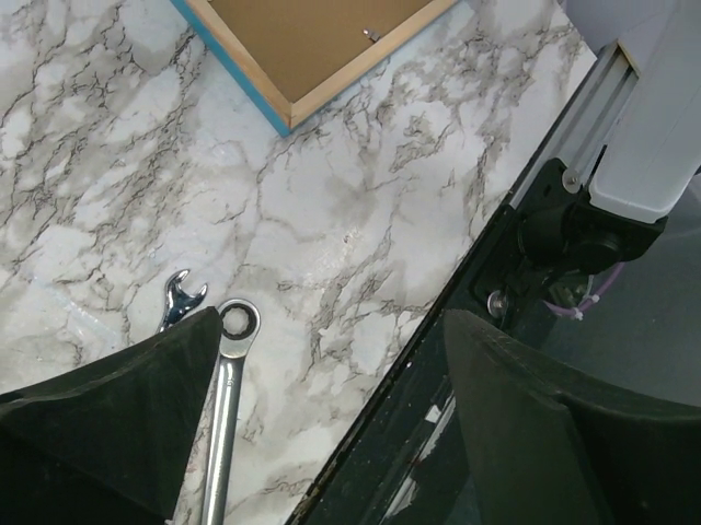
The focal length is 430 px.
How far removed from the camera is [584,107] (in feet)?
1.714

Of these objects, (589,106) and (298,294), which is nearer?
(298,294)

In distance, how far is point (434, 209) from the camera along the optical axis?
42.1 centimetres

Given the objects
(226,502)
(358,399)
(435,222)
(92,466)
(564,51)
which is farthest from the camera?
(564,51)

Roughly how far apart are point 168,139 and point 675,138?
34.1 centimetres

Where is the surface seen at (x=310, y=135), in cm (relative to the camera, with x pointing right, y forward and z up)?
(-3.7, 37.1, 11.5)

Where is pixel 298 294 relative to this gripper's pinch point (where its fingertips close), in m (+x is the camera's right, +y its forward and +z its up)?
(-0.039, 0.209, -0.004)

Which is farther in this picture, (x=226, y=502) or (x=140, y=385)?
(x=226, y=502)

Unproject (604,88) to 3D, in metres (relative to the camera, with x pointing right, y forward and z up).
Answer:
(0.319, 0.540, 0.229)

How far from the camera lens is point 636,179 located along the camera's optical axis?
0.291 metres

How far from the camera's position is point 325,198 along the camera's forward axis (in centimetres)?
37.4

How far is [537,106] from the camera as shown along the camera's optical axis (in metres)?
0.490

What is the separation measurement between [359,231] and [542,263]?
7.75 inches

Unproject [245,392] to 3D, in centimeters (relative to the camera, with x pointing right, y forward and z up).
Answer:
(-8.4, 33.6, -9.8)

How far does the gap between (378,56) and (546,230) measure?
0.745ft

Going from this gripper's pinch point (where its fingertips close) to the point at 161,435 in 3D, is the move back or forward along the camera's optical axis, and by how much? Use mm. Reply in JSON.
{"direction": "back", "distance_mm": 46}

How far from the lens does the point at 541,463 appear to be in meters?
0.078

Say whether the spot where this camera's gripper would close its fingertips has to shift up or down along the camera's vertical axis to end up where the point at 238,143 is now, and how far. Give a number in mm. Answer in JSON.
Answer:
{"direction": "up", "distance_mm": 119}

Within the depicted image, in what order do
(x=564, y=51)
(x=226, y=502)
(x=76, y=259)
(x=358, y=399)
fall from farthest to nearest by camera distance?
(x=564, y=51)
(x=358, y=399)
(x=226, y=502)
(x=76, y=259)

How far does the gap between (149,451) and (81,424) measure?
0.094 ft

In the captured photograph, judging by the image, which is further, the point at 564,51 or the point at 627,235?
the point at 564,51

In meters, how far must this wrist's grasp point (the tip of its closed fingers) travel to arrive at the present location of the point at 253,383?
0.215

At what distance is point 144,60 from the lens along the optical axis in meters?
0.319

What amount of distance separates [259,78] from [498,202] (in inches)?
10.68

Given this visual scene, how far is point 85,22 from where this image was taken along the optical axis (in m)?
0.304

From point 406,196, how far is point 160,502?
1.130ft

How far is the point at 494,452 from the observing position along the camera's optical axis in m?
0.103
